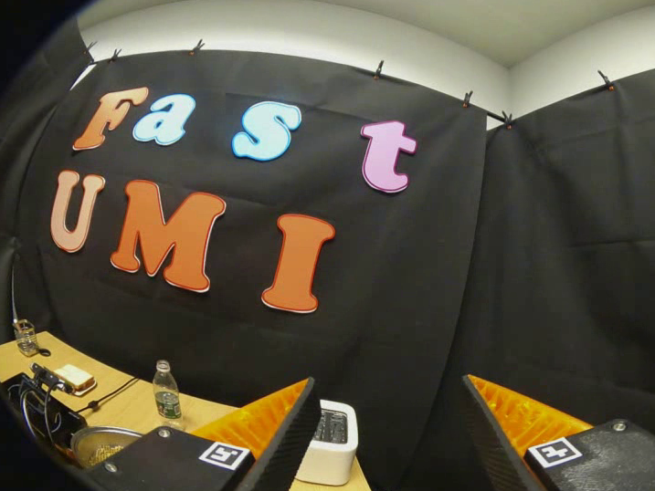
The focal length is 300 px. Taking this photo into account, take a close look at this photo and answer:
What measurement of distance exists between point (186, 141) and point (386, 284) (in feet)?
2.263

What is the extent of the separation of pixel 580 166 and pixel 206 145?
90.9cm

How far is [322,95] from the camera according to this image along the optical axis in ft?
2.355

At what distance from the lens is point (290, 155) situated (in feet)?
2.366

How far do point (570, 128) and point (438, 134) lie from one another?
0.373 m

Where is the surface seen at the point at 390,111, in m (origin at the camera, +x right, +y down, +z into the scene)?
(0.156, -0.423, 0.744)

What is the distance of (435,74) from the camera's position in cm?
120.6

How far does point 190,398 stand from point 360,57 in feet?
5.470

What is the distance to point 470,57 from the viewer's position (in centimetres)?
121.0

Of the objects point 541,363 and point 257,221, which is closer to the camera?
point 541,363

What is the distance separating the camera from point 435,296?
0.766 meters

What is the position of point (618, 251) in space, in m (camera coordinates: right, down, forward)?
(0.556, -0.007, 0.378)

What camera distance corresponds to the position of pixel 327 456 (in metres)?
0.359

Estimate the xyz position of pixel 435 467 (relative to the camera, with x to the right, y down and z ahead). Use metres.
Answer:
(0.297, 0.773, 0.634)

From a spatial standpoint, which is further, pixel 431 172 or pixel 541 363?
pixel 431 172

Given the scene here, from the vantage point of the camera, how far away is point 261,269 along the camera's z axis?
0.737 meters

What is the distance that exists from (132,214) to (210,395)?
0.612 metres

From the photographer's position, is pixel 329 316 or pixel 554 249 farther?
pixel 329 316

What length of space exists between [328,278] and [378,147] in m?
0.409

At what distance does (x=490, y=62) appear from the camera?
1.221 metres

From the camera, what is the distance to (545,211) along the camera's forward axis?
58.7 centimetres
